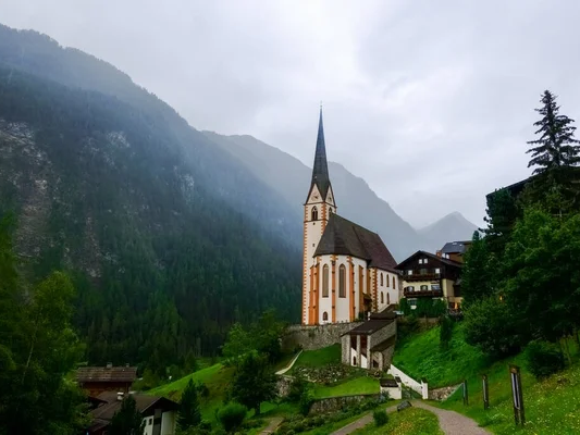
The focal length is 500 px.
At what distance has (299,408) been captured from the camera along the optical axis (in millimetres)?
41554

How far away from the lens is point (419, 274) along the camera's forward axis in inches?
2710

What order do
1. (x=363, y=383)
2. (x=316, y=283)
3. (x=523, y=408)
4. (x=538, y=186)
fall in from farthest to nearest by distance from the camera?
1. (x=316, y=283)
2. (x=363, y=383)
3. (x=538, y=186)
4. (x=523, y=408)

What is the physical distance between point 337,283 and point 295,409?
77.2ft

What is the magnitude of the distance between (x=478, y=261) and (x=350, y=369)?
53.6 ft

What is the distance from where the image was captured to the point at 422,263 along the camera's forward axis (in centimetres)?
6926

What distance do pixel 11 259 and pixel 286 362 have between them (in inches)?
1398

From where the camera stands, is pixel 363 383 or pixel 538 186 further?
pixel 363 383

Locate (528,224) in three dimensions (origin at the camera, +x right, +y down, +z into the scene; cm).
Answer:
(1363, 41, 2866)

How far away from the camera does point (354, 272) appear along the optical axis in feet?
219

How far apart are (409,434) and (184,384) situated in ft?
157

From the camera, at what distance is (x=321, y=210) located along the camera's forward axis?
75.2 metres

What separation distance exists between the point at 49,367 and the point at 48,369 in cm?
13

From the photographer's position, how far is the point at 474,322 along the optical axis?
34.7 metres

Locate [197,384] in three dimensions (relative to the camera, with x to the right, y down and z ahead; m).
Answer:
(-10.83, 19.61, 59.23)

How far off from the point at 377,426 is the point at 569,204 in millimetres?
20512

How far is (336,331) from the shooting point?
57479mm

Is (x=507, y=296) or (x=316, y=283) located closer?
(x=507, y=296)

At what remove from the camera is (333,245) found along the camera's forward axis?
66757 millimetres

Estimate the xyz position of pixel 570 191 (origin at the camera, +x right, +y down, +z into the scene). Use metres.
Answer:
(20.26, -1.84, 36.14)

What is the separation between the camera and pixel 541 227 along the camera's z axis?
86.7 ft

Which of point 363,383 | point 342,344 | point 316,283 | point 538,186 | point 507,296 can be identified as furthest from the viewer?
point 316,283
